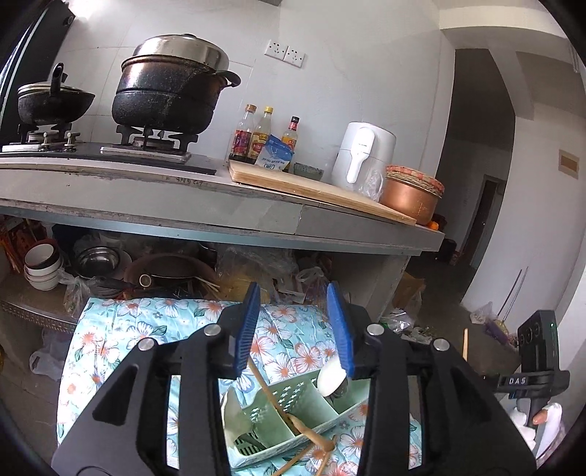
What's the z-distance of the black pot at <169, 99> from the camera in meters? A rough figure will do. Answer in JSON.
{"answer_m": 0.34}
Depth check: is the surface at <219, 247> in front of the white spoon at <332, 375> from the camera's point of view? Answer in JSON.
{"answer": false}
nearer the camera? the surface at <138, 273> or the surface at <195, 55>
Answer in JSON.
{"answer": "surface at <195, 55>"}
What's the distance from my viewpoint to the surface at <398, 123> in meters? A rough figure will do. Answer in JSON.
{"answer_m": 1.11}
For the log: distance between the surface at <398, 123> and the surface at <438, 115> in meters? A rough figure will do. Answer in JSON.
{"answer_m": 0.52}
